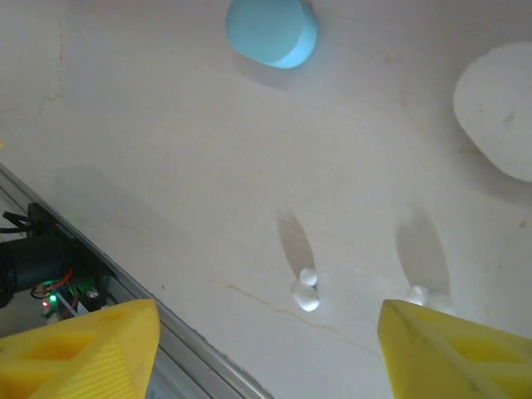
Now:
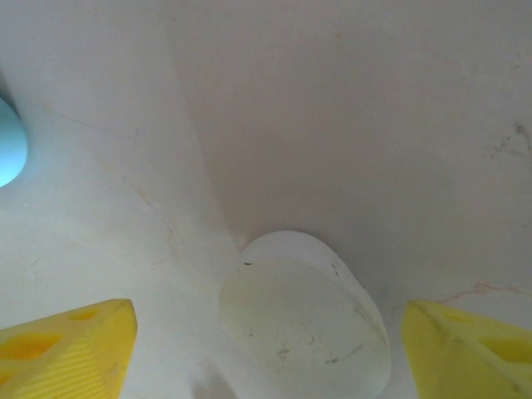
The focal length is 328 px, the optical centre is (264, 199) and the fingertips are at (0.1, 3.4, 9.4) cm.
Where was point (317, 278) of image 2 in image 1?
out of view
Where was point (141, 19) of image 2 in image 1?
out of view
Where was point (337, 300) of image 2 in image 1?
out of view
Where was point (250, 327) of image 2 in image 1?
[480, 103]
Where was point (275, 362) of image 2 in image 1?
[499, 132]
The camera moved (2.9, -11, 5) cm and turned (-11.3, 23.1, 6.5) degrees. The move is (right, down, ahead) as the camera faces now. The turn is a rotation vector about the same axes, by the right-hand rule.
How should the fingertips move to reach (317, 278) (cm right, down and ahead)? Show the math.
Match in image 1: out of view, so can't triangulate
Depth by eye ≈ 8.8 cm
Right of the camera = (x - centre x) · depth / focal length = (317 - 264) · 8.8 / 328 = 1.4 cm
Down from the camera = (y - centre y) · depth / focal length = (278 - 199) · 8.8 / 328 = 2.1 cm
Offset = (right, down, depth) - fingertips = (1.4, 2.1, 8.8) - (0.1, 3.4, 9.4) = (1.3, -1.3, -0.6) cm
Would closing now pinch that exact spot? maybe
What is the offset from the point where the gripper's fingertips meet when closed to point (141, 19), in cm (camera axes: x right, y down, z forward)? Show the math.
Match in image 1: out of view, so can't triangulate
Depth by eye ≈ 9.8 cm
Right of the camera = (x - centre x) · depth / focal length = (141 - 264) · 9.8 / 328 = -3.7 cm
Down from the camera = (y - centre y) · depth / focal length = (19 - 199) · 9.8 / 328 = -5.4 cm
Offset = (right, down, depth) - fingertips = (-3.7, -5.4, 9.8) - (0.1, 3.4, 9.4) = (-3.8, -8.8, 0.4) cm
Would closing now pinch that exact spot? no
